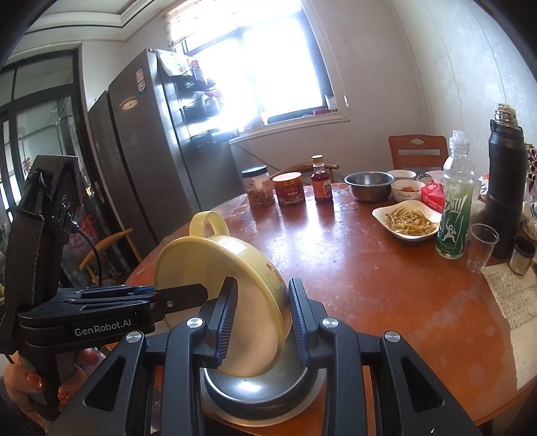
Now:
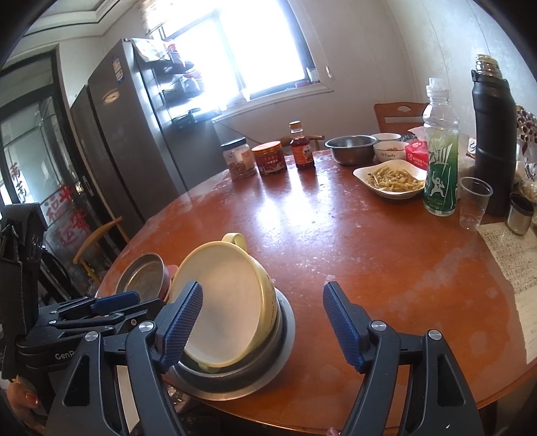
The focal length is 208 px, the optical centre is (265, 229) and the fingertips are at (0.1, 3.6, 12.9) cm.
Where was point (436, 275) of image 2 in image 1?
[443, 316]
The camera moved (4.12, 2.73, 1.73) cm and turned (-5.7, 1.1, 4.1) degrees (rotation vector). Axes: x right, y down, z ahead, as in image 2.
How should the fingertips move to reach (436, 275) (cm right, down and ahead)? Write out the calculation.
Same point in image 1: (443, 316)
Lens distortion: too large to triangulate
Depth by eye ≈ 19.3 cm
Right of the camera ≈ 22.0 cm
Down from the camera ≈ 5.9 cm
From the fingertips = (right, down, depth) - fingertips = (22.0, 5.9, 19.3) - (0.1, 3.6, 12.9) = (21.9, 2.3, 6.4) cm
Would closing now pinch that exact spot? no
